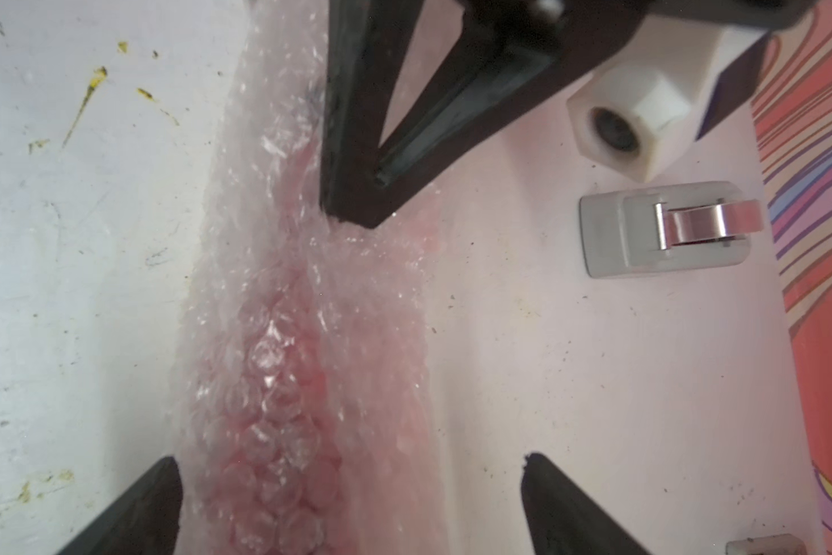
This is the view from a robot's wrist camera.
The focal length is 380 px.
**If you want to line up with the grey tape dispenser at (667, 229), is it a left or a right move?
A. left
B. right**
B

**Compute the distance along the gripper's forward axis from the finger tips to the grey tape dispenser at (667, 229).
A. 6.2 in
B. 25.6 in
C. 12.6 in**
A

